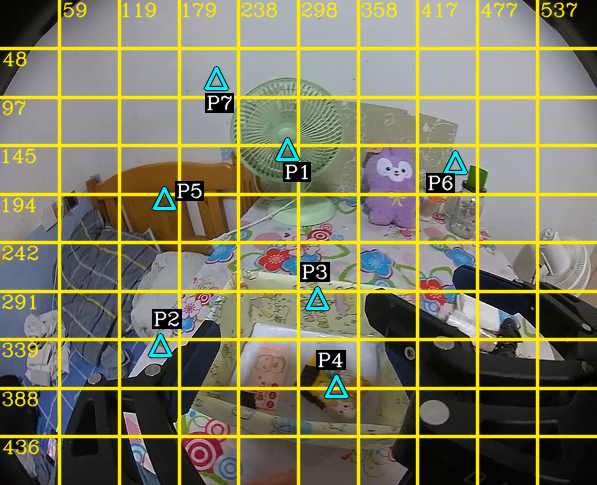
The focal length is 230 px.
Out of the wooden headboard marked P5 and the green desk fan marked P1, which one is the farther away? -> wooden headboard
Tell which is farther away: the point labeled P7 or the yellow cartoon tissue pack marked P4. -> point labeled P7
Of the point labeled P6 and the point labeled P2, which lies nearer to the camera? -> point labeled P2
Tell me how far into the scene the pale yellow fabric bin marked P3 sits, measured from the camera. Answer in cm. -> 25.3
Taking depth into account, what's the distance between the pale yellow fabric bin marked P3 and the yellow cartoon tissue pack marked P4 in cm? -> 9.9
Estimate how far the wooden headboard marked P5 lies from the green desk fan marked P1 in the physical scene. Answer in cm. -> 60.3
